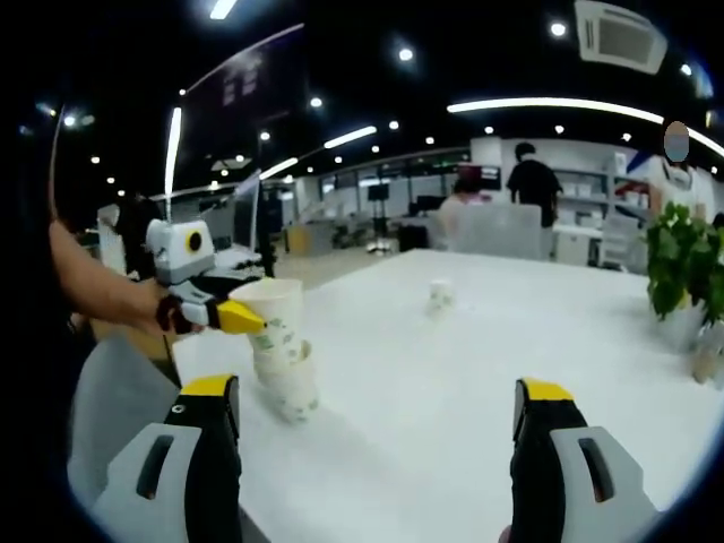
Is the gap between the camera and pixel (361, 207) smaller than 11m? yes
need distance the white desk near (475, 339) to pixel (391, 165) It's about 5.90m.
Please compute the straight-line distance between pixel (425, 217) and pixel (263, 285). Around 4.63m, point to point.
